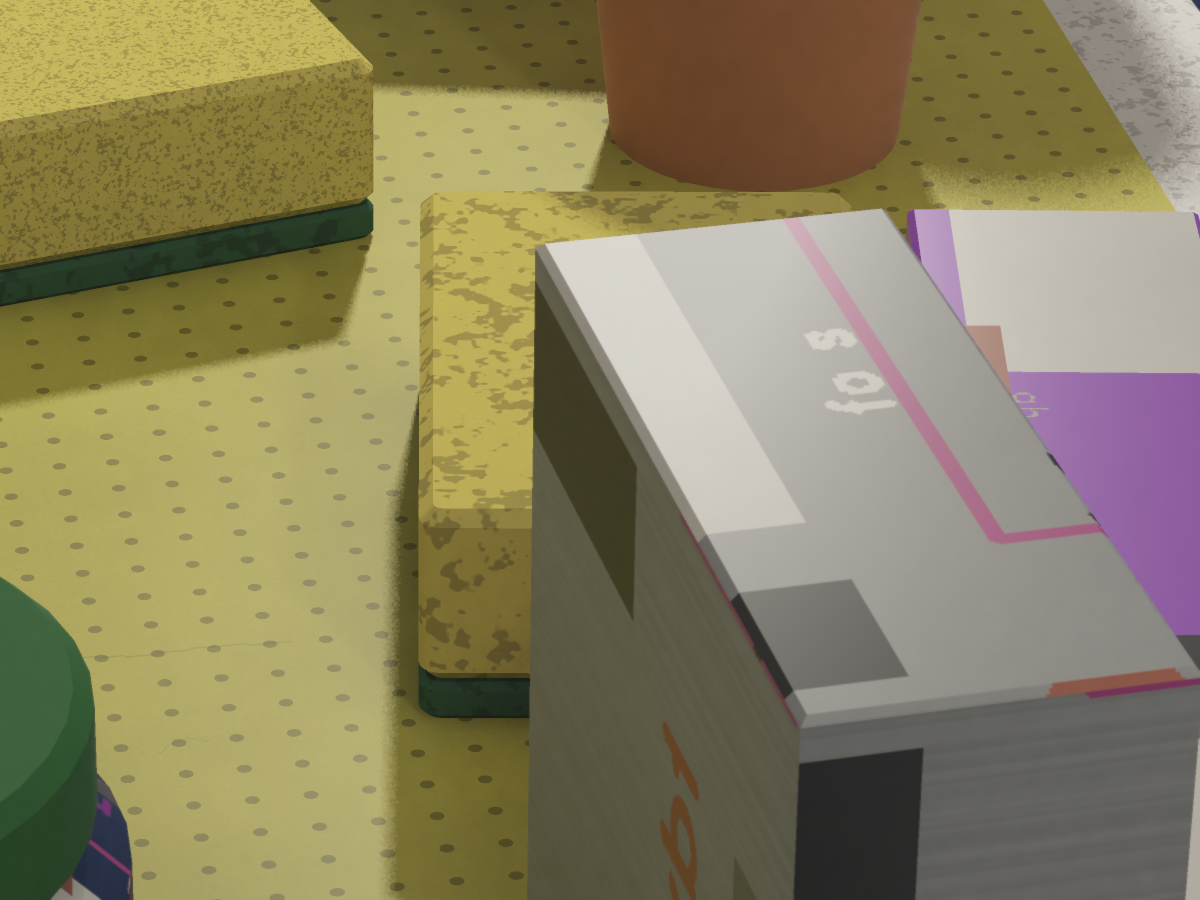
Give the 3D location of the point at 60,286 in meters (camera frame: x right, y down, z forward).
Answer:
(-0.087, -0.026, 0.880)

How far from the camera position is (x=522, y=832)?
0.747 metres

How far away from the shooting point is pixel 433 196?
2.759ft

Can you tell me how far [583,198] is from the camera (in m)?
0.841

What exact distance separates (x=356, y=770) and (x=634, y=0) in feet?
0.638

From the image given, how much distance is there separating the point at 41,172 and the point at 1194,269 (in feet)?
0.782

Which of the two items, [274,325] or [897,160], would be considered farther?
[897,160]

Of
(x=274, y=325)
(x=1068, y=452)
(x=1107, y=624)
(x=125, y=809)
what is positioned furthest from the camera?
(x=274, y=325)

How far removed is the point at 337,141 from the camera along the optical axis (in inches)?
35.04

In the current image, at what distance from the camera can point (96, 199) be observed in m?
0.876

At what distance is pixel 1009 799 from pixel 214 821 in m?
0.285

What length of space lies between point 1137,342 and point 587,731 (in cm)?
15.4

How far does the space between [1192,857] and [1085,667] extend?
107mm

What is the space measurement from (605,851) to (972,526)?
67mm

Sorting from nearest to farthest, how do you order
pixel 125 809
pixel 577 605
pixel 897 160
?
1. pixel 577 605
2. pixel 125 809
3. pixel 897 160

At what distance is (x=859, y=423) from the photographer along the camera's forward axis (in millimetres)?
515

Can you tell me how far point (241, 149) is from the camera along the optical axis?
34.76 inches

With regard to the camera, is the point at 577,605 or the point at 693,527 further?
the point at 577,605

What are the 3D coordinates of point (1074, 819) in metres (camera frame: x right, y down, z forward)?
(0.042, 0.032, 0.481)

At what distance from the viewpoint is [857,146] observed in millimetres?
922

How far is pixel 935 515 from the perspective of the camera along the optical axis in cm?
50.0

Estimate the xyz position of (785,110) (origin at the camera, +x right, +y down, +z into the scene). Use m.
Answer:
(0.031, -0.056, 0.910)
